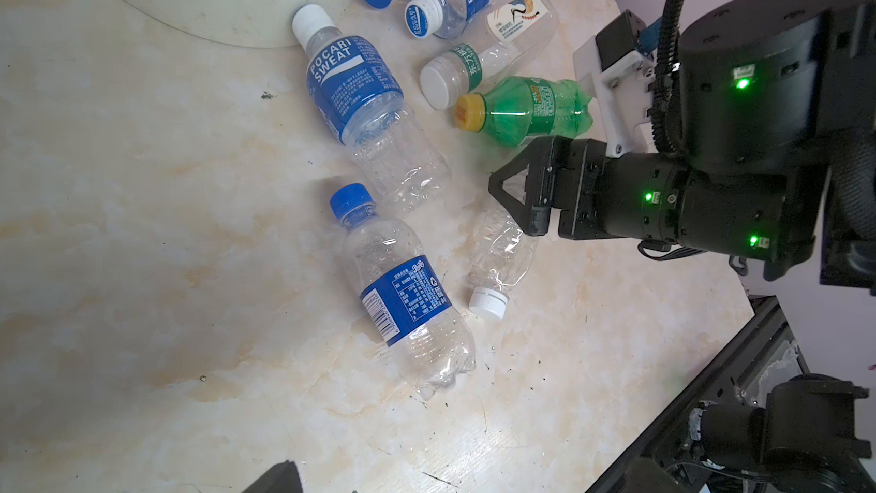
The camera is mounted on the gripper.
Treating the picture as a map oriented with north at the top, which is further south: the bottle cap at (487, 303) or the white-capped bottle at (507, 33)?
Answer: the bottle cap
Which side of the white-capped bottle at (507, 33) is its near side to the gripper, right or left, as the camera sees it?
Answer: left
